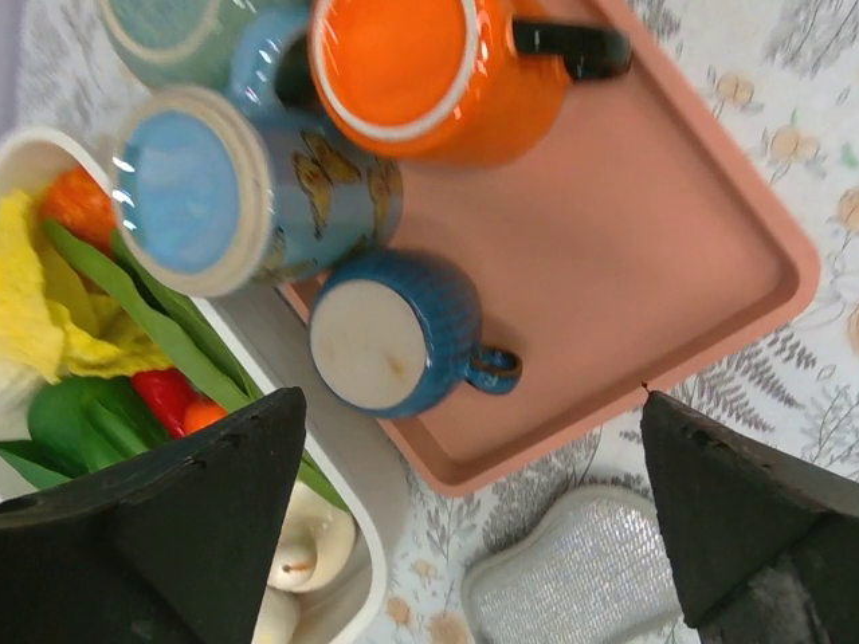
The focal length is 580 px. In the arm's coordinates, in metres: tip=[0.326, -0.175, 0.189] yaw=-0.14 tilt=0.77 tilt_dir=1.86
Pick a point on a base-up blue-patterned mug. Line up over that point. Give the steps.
Base-up blue-patterned mug: pixel (397, 349)
Where the gripper would land: (589, 310)
Offset right in the picture ~ -0.076 m
Offset up in the picture ~ -0.014 m
Picture right, in the arm's axes = (cos(yaw), sin(yaw)) = (cos(-0.14), sin(-0.14)) = (0.990, -0.140)
Picture up, in the arm's axes = (-sin(yaw), cos(yaw)) = (0.140, 0.990)
Move = offset right * picture right + offset up * picture up = -0.076 * (0.990, -0.140) + (-0.014) * (0.140, 0.990) = (-0.077, -0.003) m
Target = tip + move = (0.326, -0.175) + (-0.077, -0.003) = (0.249, -0.178) m
Length of the move = sqrt((-0.077)**2 + (-0.003)**2) = 0.077 m
Lined up already (within 0.02 m)? 0.077 >= 0.02, so no
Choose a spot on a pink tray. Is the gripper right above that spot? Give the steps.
Pink tray: pixel (627, 242)
Where the gripper would land: (589, 310)
Offset right in the picture ~ 0.017 m
Offset up in the picture ~ 0.035 m
Picture right, in the arm's axes = (cos(yaw), sin(yaw)) = (cos(-0.14), sin(-0.14)) = (0.990, -0.140)
Picture up, in the arm's axes = (-sin(yaw), cos(yaw)) = (0.140, 0.990)
Move = offset right * picture right + offset up * picture up = 0.017 * (0.990, -0.140) + 0.035 * (0.140, 0.990) = (0.022, 0.032) m
Target = tip + move = (0.326, -0.175) + (0.022, 0.032) = (0.348, -0.143) m
Length of the move = sqrt(0.022**2 + 0.032**2) = 0.039 m
Lined up (within 0.02 m)? 0.039 >= 0.02, so no
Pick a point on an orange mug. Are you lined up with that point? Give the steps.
Orange mug: pixel (444, 74)
Where the gripper would land: (589, 310)
Offset right in the picture ~ -0.039 m
Offset up in the picture ~ 0.098 m
Picture right, in the arm's axes = (cos(yaw), sin(yaw)) = (cos(-0.14), sin(-0.14)) = (0.990, -0.140)
Picture up, in the arm's axes = (-sin(yaw), cos(yaw)) = (0.140, 0.990)
Move = offset right * picture right + offset up * picture up = -0.039 * (0.990, -0.140) + 0.098 * (0.140, 0.990) = (-0.025, 0.102) m
Target = tip + move = (0.326, -0.175) + (-0.025, 0.102) = (0.301, -0.073) m
Length of the move = sqrt((-0.025)**2 + 0.102**2) = 0.105 m
Lined up (within 0.02 m)? 0.105 >= 0.02, so no
